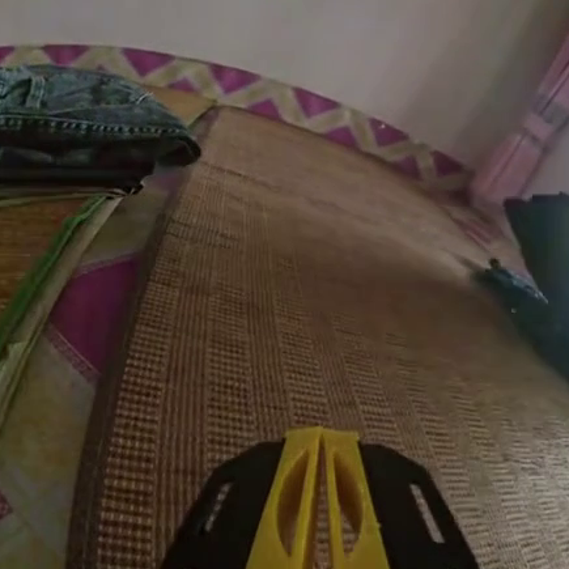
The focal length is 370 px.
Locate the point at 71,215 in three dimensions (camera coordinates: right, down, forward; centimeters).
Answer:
(-29.5, -11.7, 49.7)

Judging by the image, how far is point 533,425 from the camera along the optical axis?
496 millimetres

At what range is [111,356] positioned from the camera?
1.109ft

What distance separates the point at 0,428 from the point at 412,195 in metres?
1.814

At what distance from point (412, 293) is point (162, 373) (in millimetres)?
537

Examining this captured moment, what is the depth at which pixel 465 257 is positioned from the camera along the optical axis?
1.215 m

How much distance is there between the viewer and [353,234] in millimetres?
871

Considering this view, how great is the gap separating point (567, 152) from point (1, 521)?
287.3 centimetres

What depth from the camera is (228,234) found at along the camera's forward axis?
2.043 ft

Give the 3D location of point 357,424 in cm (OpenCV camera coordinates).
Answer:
(7.6, 14.3, 36.2)

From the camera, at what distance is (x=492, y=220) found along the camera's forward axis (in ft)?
7.923

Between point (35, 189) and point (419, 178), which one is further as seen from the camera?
point (419, 178)

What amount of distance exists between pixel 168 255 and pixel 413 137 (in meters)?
2.432

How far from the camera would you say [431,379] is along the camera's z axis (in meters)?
0.487

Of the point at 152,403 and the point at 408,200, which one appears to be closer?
the point at 152,403

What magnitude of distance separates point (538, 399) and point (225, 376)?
0.593m

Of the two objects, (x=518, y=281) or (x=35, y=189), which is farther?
(x=518, y=281)

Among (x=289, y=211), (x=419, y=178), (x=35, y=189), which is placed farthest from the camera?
(x=419, y=178)

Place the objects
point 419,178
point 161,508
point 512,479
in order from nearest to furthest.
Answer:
point 161,508 < point 512,479 < point 419,178

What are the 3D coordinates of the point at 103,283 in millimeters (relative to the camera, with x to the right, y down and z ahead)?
(-220, -14, 444)

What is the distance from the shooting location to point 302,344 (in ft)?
1.459

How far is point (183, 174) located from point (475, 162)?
2470mm

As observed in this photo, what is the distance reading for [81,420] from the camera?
0.278 metres
